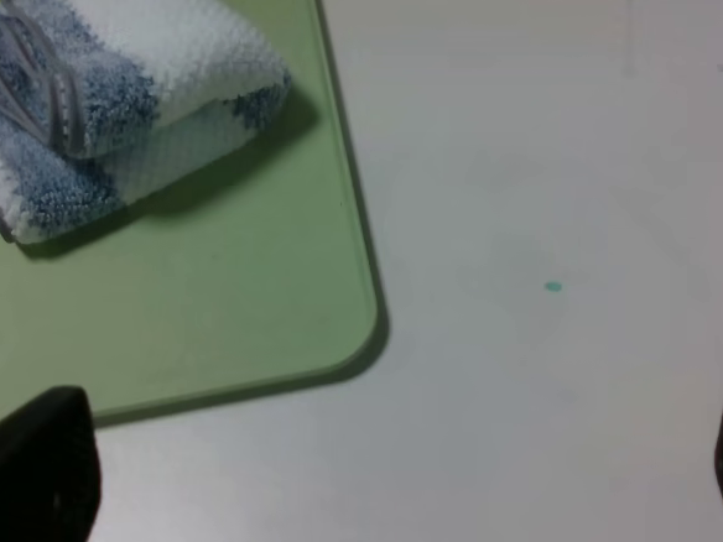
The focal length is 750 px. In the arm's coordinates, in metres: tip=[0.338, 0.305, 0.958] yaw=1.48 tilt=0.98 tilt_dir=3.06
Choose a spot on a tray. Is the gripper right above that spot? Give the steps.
Tray: pixel (223, 306)
Spot straight below the gripper: below the picture
Error right in the picture ~ -0.087 m
Error up in the picture ~ 0.152 m
Picture right, in the arm's axes = (cos(yaw), sin(yaw)) = (cos(1.48), sin(1.48)) = (0.091, 0.996)
Picture up, in the arm's axes = (-sin(yaw), cos(yaw)) = (-0.996, 0.091)
Move = error right * picture right + error up * picture up = -0.087 * (0.091, 0.996) + 0.152 * (-0.996, 0.091) = (-0.159, -0.073) m
Goal = tip + move = (0.338, 0.305) + (-0.159, -0.073) = (0.179, 0.232) m
Distance to move = sqrt((-0.159)**2 + (-0.073)**2) = 0.175 m
Lined up (within 0.02 m)? 0.175 >= 0.02, so no
